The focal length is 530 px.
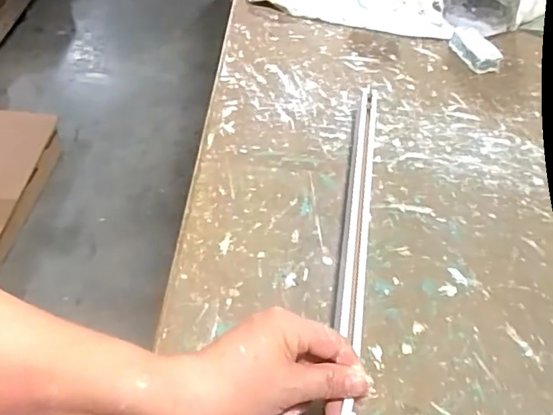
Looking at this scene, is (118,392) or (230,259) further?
(230,259)

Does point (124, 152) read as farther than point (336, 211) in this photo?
Yes

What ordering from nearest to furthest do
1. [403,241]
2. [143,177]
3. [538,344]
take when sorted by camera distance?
[538,344], [403,241], [143,177]

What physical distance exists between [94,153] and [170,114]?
1.130ft

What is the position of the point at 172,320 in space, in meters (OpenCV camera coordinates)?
(-0.084, 0.091, 0.428)

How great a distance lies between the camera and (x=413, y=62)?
704mm

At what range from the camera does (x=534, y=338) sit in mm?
445

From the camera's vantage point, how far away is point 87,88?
7.298ft

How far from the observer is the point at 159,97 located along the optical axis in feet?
7.025

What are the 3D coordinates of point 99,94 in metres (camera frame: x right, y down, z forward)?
(-0.741, -0.471, 2.209)

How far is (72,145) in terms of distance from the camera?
72.82 inches

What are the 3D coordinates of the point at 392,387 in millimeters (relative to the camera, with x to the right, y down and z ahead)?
(89, 139, 407)

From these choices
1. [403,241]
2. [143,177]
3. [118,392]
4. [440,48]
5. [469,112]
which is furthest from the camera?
[143,177]

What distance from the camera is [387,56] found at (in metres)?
0.707

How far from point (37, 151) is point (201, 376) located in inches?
61.34

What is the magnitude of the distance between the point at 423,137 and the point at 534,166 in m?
0.126

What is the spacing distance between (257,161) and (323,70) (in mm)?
191

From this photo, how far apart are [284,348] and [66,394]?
12.1 cm

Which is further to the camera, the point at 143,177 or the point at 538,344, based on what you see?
the point at 143,177

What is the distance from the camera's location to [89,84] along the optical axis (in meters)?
2.232

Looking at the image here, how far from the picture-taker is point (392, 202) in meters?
0.535

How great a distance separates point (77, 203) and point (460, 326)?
59.69 inches

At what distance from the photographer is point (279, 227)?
1.641 ft
